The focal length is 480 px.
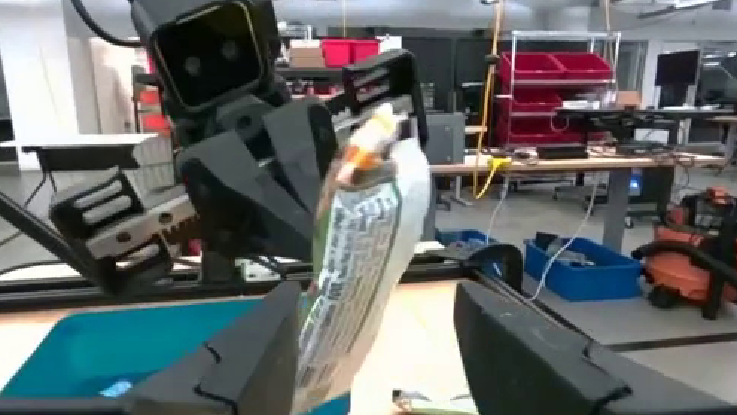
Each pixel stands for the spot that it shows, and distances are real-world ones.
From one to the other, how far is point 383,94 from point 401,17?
16.783 ft

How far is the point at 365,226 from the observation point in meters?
0.12

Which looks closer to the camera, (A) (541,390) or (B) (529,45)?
(A) (541,390)

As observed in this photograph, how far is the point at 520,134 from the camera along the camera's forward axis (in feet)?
15.22

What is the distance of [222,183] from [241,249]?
0.04m

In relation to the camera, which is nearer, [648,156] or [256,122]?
[256,122]

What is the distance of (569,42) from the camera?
16.480 ft

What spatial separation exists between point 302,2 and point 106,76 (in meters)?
2.11

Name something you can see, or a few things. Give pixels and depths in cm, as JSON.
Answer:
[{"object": "bar", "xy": [361, 283], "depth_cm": 13.8}]

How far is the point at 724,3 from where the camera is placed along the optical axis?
5159 mm

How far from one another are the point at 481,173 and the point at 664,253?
44.26 inches

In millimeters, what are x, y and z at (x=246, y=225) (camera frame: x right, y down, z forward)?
(-54, 8, 208)

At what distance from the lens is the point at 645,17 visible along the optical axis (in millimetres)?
5122

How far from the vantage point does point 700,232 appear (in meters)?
2.50

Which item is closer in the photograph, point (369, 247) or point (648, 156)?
point (369, 247)

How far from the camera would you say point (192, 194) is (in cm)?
20.5

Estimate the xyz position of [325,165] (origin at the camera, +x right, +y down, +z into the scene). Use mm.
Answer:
(-21, -19, 224)

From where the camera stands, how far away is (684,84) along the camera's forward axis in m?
4.28
